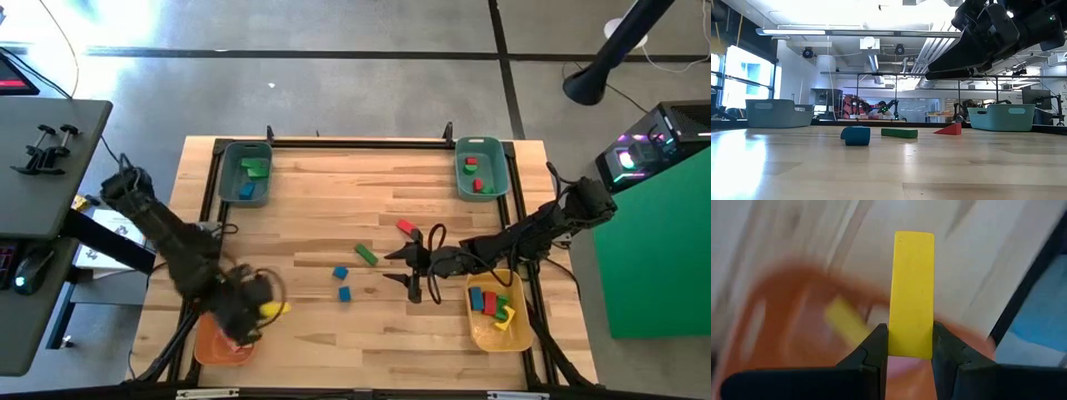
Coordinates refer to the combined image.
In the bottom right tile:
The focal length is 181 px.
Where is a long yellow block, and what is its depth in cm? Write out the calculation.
Location: (911, 294)
Edges: (909, 356), (914, 231)
Apparent size = √((914 - 909)² + (356 - 231)²) = 125 px
Actual size ≈ 7.1 cm
Depth = focal length · actual size / apparent size = 181 · 7.1 / 125 = 10.3 cm
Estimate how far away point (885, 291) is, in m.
0.219
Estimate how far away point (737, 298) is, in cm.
19.1
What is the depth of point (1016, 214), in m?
0.228
